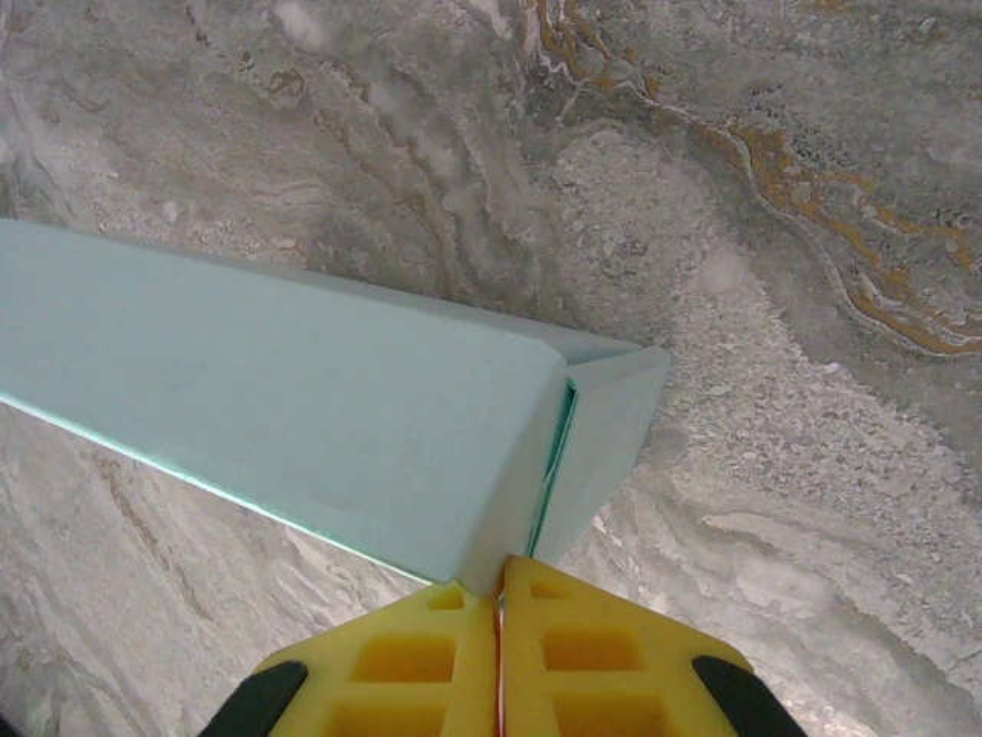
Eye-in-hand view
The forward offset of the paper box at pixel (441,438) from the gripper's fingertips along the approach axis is 6 millimeters.
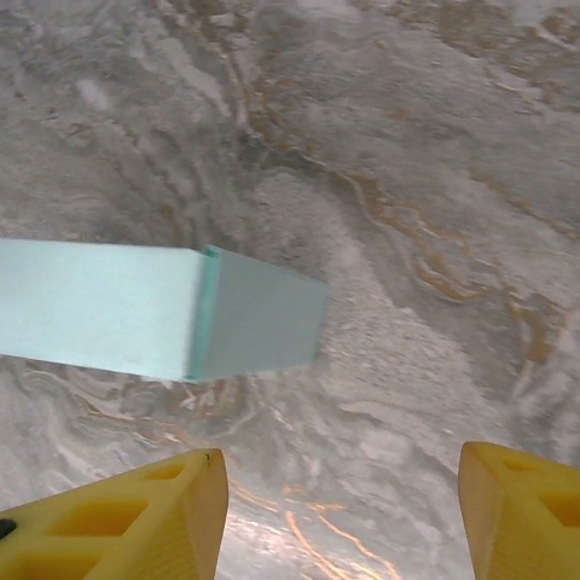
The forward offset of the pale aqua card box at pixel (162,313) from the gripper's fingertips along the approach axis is 57 millimeters.
